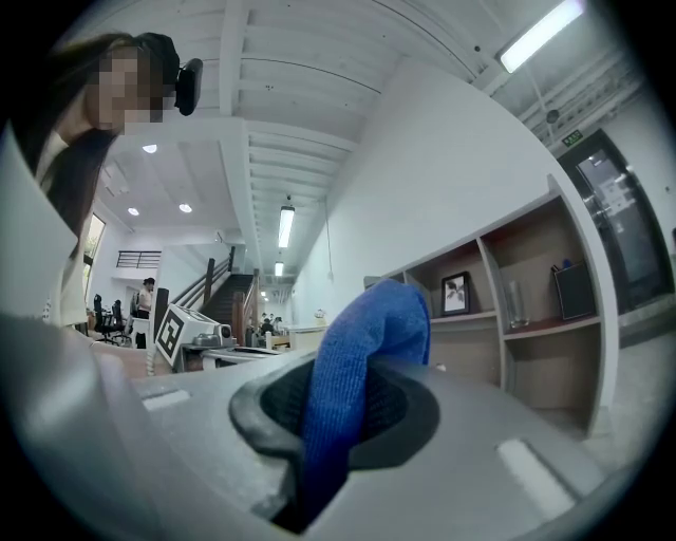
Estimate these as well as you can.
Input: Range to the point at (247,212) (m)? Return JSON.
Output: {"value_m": 2.17}
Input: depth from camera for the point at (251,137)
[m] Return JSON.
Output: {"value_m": 1.30}
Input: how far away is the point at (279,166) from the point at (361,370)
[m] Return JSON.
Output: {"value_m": 2.28}
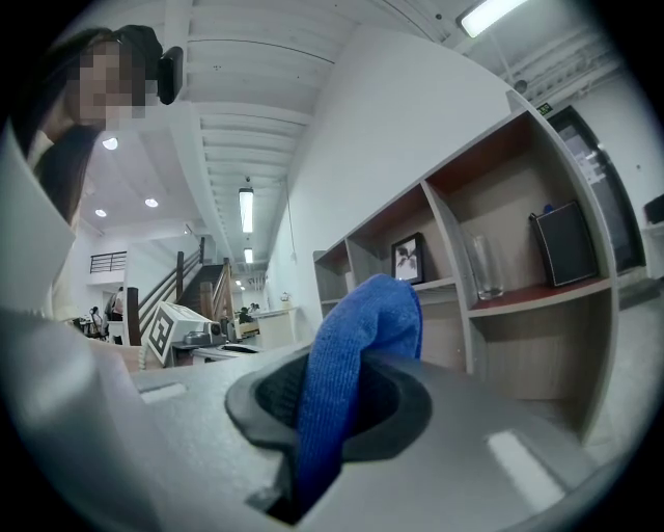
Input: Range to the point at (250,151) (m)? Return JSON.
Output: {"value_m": 1.55}
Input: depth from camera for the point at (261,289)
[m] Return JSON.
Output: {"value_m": 4.63}
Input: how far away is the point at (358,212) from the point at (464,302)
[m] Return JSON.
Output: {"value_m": 0.62}
